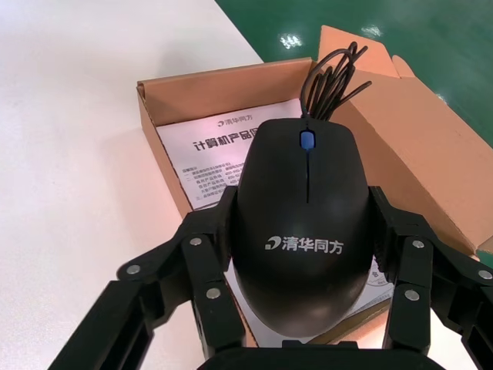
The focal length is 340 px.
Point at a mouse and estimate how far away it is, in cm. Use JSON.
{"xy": [303, 223], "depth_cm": 12.4}
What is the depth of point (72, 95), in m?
0.303
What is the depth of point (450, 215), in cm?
25.5
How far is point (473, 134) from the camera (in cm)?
42.3
